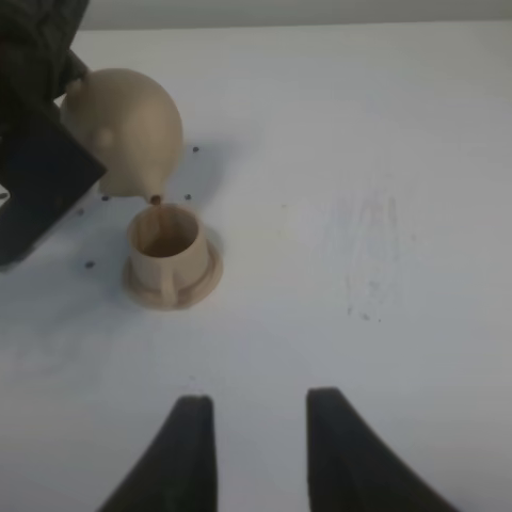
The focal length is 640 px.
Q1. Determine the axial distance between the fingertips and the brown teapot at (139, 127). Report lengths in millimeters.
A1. I'd say 255 millimeters.

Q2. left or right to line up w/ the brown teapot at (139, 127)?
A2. The brown teapot at (139, 127)? left.

